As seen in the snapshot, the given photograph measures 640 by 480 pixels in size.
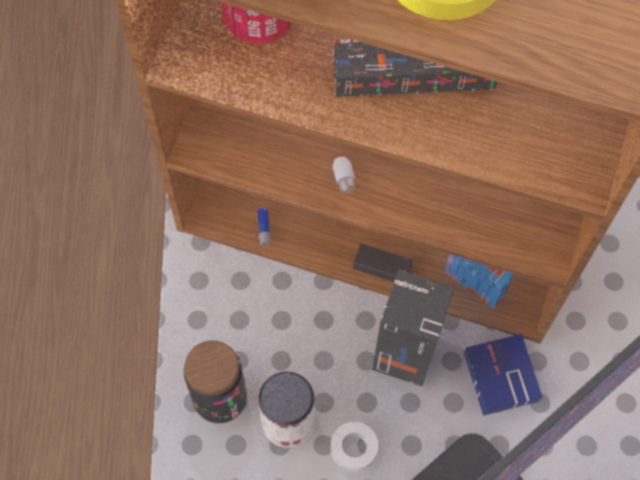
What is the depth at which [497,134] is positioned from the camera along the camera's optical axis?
1209mm

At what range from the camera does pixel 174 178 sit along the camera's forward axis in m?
1.47

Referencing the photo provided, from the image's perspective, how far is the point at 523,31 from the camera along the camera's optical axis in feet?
3.36

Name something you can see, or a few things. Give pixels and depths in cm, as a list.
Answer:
- box [479,279]: 151.2 cm

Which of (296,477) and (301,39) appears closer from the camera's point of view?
(301,39)

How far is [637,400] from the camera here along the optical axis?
59.76 inches

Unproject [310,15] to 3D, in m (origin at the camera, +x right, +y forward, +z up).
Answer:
(-0.008, 1.029, 0.195)

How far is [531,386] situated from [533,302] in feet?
0.40

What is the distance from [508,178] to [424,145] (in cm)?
9.1

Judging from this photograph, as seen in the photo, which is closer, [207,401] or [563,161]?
[563,161]

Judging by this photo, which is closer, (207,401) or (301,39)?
(301,39)

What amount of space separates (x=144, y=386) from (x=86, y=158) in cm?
55.8

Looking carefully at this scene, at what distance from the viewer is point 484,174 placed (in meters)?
1.19

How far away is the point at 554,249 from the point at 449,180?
14.7cm

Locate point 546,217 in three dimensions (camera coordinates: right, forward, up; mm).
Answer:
(265, 1389, 26)

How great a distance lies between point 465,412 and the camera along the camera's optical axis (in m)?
1.51

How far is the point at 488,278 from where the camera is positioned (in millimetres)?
1493

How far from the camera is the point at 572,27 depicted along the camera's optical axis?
1.03 metres
